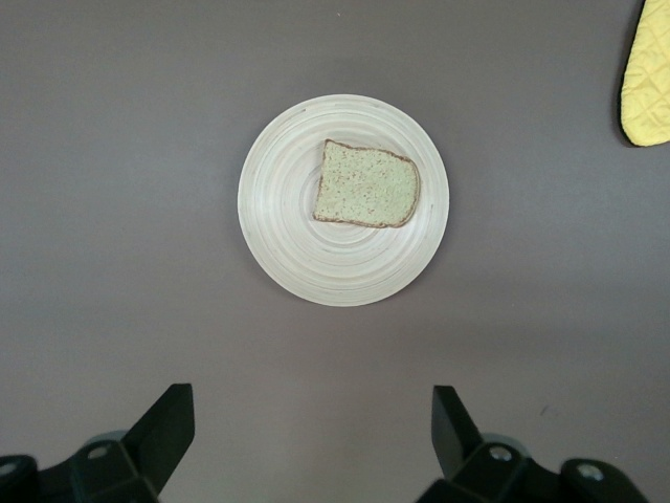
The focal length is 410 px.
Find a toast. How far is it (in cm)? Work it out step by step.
Location: (366, 187)
Endpoints: (319, 179), (418, 196)
Apparent size = sqrt((418 - 319)**2 + (196 - 179)**2) = 100 px
Real size ~ 14.4 cm
Distance = focal length * real size / apparent size = 410 * 14.4 / 100 = 59.0 cm
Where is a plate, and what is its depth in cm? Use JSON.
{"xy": [282, 220], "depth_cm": 60.6}
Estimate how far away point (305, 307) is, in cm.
63.7
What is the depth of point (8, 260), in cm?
64.3
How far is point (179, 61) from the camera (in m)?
0.61
